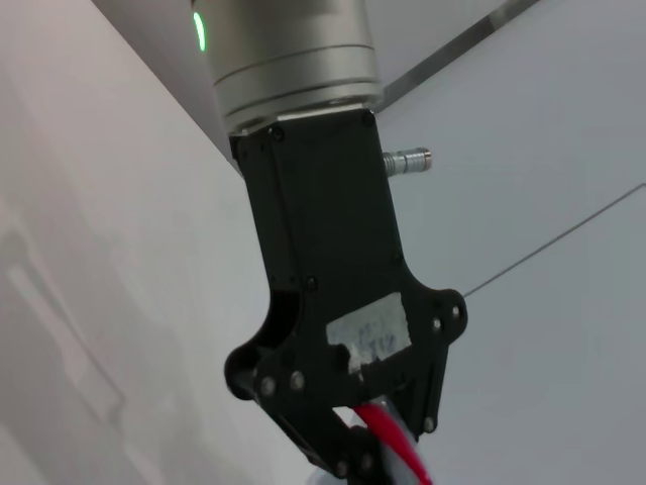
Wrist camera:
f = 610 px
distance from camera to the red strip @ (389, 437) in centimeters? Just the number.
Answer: 21.2
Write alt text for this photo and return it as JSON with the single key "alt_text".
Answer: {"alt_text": "Black robot gripper mounted on a silver cylindrical arm, with a red item near its jaws and pale plain surfaces behind"}
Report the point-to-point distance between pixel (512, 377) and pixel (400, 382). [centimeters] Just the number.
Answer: 39.7
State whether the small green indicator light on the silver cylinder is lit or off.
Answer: Lit
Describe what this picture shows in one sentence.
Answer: A black robotic gripper attached to a silver cylindrical arm section hangs in front of plain pale surfaces, with something red near its lower end.
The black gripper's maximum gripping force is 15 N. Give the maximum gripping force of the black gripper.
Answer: 15 N
